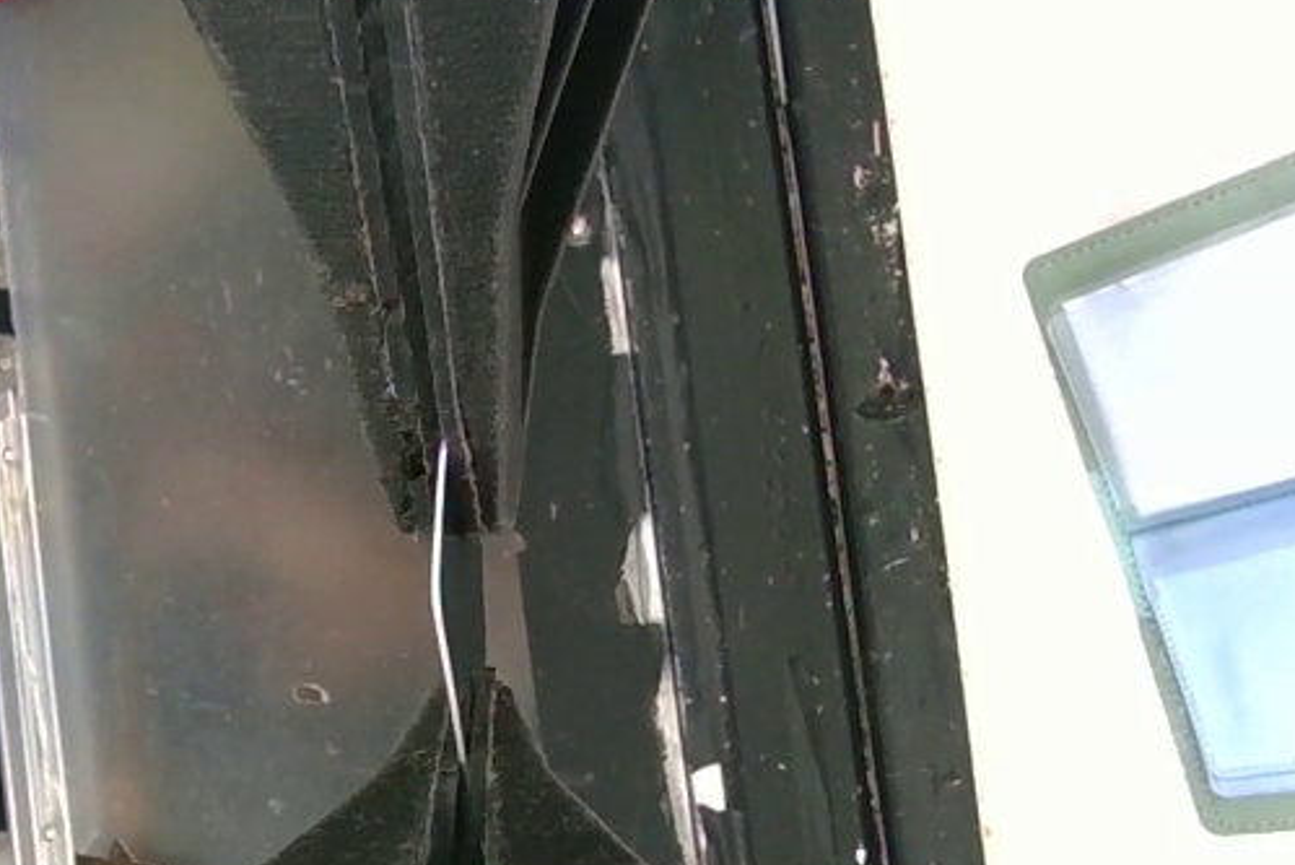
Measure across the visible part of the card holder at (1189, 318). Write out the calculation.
Actual size ≈ 14.2 cm
Opposite edges: (1183, 201), (1183, 752)
Size in pixels = 752 - 201 = 551 px
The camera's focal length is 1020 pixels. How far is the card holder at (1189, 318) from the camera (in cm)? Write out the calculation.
Depth = focal length × actual size / size in pixels = 1020 × 14.2 / 551 = 26.3 cm
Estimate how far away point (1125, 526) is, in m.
0.270
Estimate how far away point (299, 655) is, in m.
0.487
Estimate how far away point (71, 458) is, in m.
0.614
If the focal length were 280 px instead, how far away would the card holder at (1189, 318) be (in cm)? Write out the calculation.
Depth = focal length × actual size / size in pixels = 280 × 14.2 / 551 = 7.2 cm
